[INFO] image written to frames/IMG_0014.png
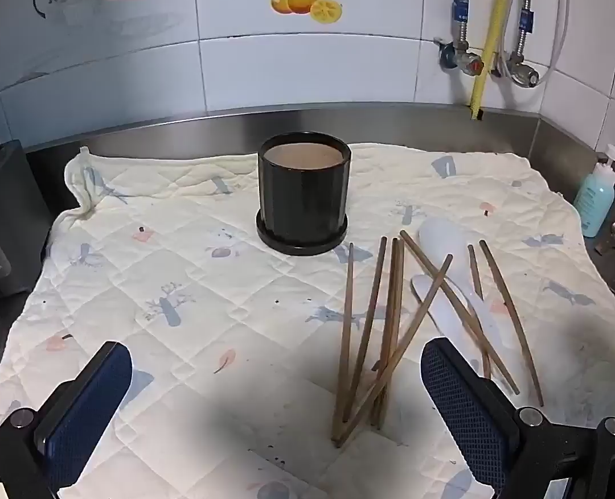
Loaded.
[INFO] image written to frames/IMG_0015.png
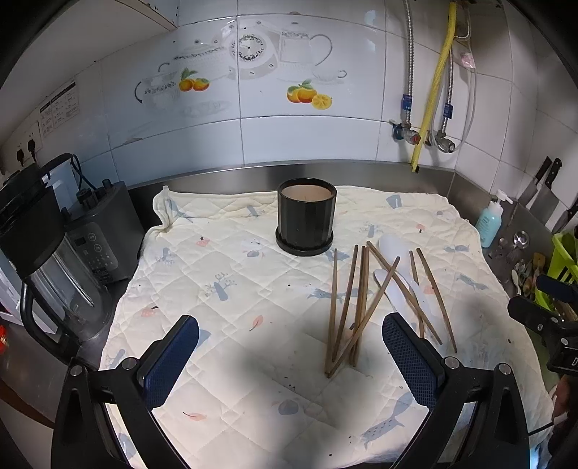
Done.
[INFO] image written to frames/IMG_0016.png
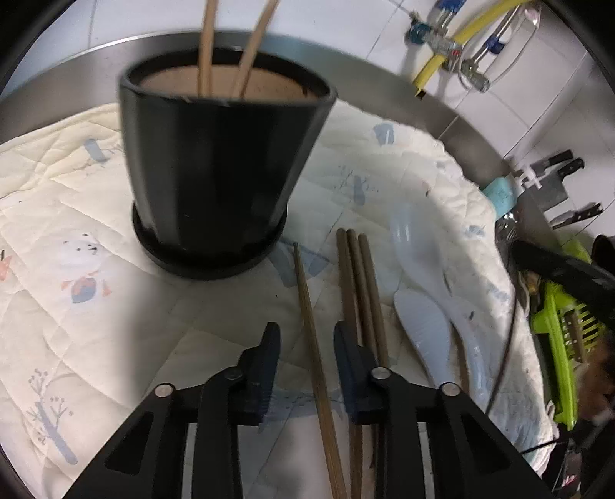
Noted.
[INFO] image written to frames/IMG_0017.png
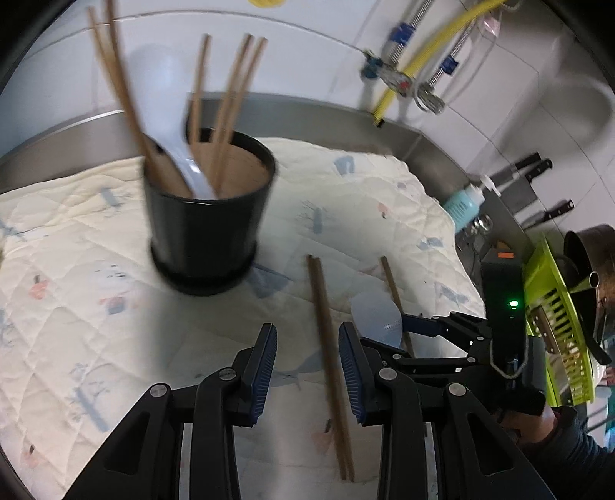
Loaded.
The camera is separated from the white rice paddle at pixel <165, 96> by 11.7 cm.
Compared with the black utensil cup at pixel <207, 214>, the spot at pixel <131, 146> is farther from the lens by 5.5 cm.
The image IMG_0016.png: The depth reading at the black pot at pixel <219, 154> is 6.9 cm.
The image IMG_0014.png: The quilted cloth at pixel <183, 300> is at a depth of 34.4 cm.
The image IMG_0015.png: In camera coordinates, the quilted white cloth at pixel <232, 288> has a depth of 34.5 cm.
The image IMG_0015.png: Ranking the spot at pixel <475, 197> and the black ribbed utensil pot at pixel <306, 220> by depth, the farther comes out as the spot at pixel <475, 197>.
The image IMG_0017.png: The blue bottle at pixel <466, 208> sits 40.6 cm from the camera.
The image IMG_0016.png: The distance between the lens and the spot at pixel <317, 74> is 10.0 cm.
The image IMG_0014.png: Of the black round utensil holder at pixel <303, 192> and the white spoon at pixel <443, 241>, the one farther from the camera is the white spoon.
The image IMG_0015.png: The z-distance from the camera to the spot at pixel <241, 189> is 48.1 cm.
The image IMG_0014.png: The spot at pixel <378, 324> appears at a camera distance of 33.3 cm.
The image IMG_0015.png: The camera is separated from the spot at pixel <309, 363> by 25.3 cm.
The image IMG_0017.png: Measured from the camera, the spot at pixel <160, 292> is 18.5 cm away.
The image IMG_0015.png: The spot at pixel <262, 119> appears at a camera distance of 41.1 cm.
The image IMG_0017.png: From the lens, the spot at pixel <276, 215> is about 28.7 cm away.
